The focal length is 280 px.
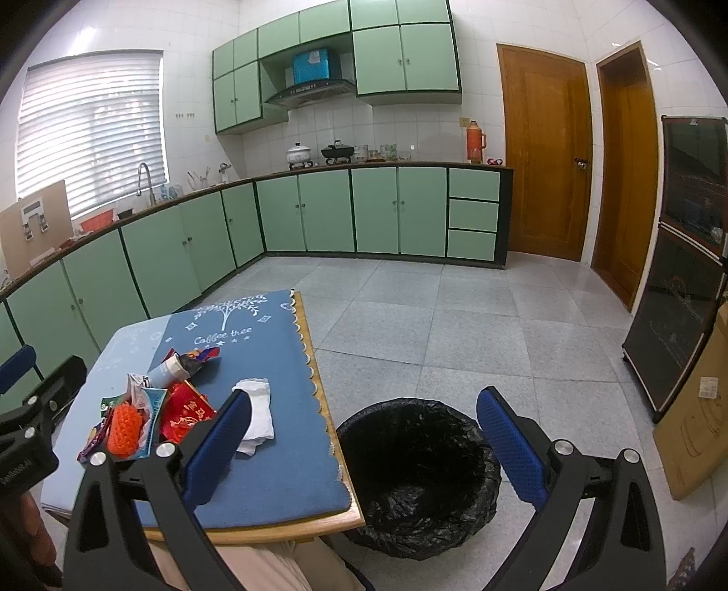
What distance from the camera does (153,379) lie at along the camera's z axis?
31.8 centimetres

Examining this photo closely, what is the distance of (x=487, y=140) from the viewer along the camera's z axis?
1.928m

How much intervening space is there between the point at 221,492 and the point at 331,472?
0.135 m

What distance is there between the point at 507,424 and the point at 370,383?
1.030 metres

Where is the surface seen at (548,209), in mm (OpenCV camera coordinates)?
(1686, -923, 2037)

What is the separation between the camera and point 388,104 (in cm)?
200.2

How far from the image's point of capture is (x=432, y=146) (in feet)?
6.923

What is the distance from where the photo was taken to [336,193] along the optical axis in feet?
6.787

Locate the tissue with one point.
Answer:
[256, 411]

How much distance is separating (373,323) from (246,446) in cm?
120.2

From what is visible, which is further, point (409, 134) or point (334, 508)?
point (409, 134)

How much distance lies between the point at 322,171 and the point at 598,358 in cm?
224.1

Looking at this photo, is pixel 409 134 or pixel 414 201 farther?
pixel 409 134

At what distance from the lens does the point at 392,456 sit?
630mm

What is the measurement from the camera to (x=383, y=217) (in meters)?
2.054

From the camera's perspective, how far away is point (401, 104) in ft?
6.491

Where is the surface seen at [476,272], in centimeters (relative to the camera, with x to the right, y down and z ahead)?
(82.3, -28.0, 193.9)

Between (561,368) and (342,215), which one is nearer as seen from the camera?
(561,368)

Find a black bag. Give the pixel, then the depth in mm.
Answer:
[419,477], 632 mm

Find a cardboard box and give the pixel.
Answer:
(696, 418)
